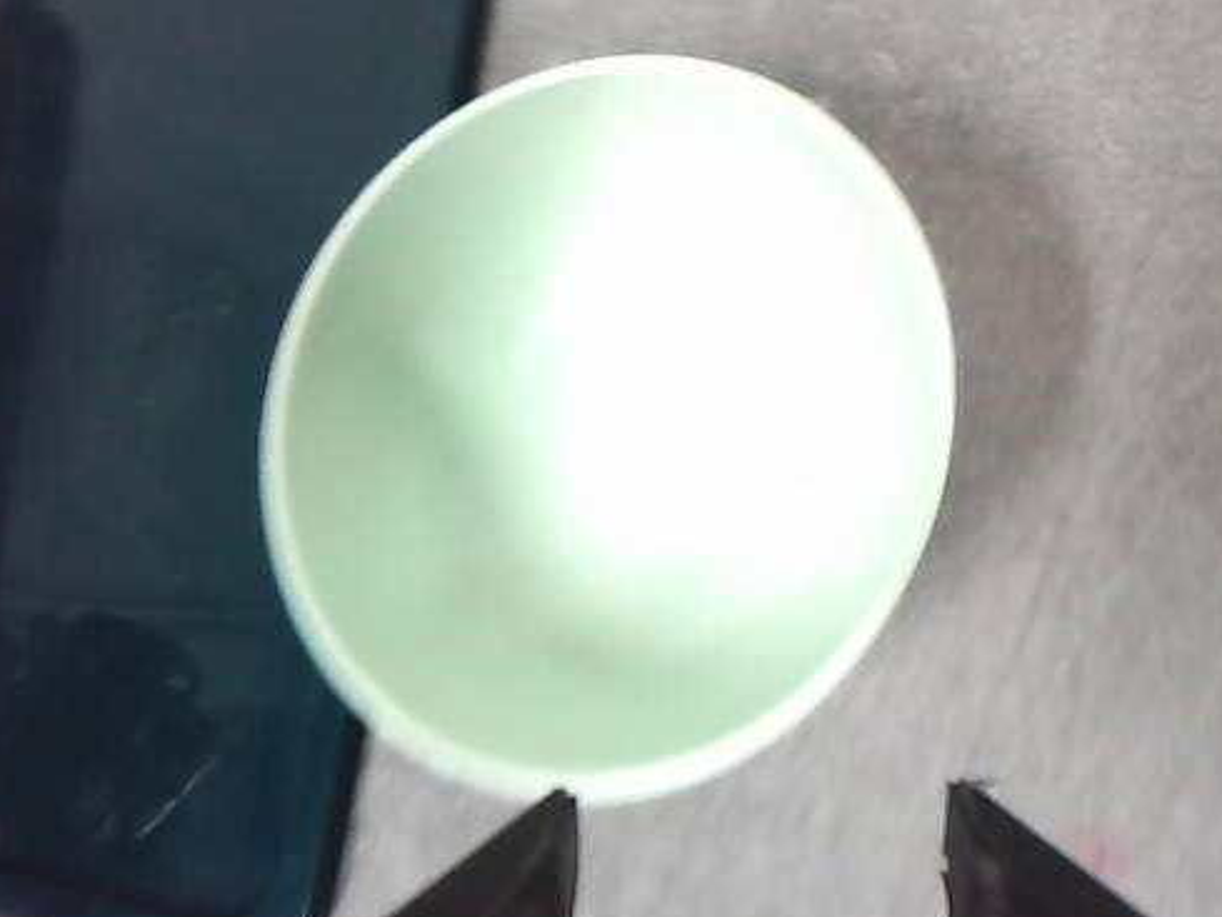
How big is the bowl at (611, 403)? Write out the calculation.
Physical span ≈ 13.9 cm
Opposite edges: (606, 58), (606, 800)
Apparent span = 800 − 58 = 742 px
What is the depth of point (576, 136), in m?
0.229
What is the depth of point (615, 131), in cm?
22.8
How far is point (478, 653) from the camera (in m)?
0.237
